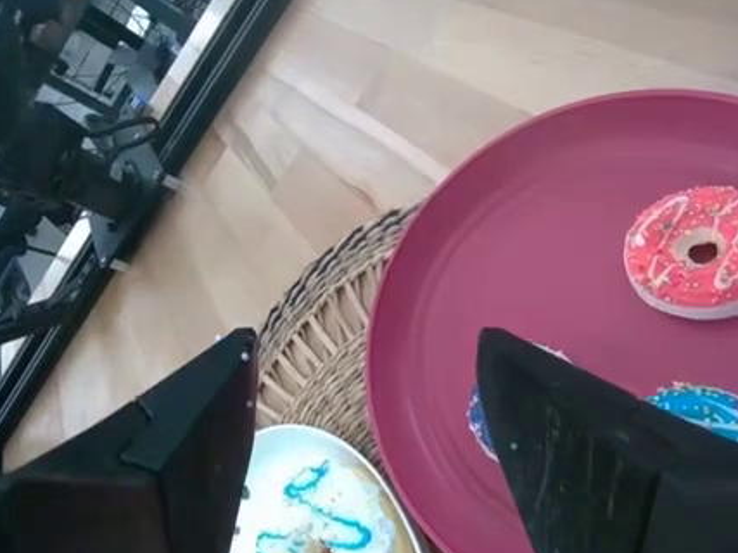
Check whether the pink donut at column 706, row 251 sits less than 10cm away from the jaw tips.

no

